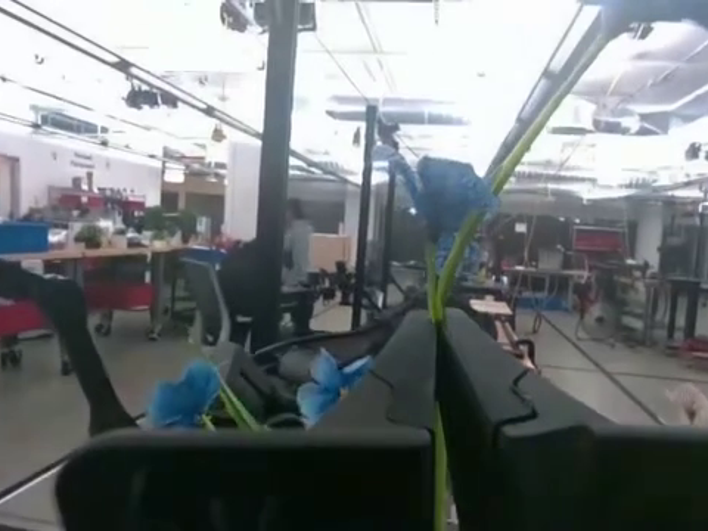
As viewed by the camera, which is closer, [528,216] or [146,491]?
[146,491]

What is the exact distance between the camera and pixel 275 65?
72.1 cm

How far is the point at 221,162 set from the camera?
17.442 ft

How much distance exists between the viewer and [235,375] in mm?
366

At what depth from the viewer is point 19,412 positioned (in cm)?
304.9

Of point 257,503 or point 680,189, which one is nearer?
point 257,503

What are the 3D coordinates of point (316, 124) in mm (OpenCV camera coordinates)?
(-395, -1520, 5165)

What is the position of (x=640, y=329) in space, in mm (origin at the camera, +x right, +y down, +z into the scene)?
(3381, 754, 5393)

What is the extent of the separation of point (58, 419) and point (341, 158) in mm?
3466

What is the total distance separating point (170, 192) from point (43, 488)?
3545mm

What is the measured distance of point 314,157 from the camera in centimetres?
517.9

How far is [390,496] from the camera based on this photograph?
3.4 cm

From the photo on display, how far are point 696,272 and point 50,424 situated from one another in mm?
6300

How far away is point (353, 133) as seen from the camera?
5.180 metres

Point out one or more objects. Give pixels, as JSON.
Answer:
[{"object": "blue spray", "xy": [452, 193]}]

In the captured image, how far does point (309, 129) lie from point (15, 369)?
3.388m

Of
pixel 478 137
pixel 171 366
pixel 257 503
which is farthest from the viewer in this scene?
pixel 478 137

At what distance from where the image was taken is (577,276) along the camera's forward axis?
216.10 inches
